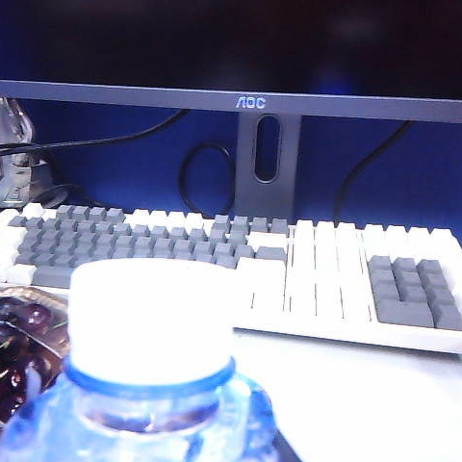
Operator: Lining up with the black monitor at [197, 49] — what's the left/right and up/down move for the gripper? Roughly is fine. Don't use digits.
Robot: right by one centimetre and up by two centimetres
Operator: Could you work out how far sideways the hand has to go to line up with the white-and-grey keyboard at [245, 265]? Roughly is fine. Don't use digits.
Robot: right by five centimetres
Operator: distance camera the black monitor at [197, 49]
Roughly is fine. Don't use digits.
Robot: thirty-five centimetres
